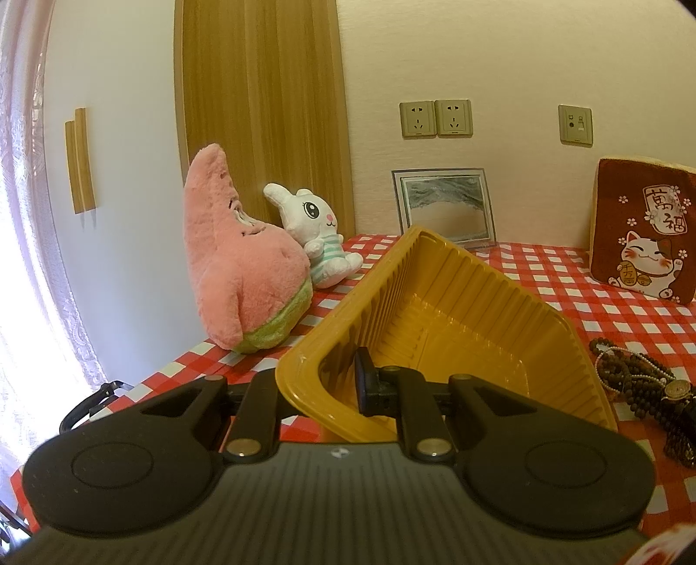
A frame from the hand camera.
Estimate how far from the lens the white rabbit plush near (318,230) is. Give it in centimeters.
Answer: 50.1 cm
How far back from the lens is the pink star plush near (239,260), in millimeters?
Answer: 324 mm
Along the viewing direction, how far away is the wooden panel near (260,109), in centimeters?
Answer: 47.2 cm
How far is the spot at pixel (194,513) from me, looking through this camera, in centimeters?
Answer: 3.9 cm
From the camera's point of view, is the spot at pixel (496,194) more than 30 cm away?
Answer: yes
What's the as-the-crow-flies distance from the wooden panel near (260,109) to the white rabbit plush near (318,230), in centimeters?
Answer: 22.7 cm
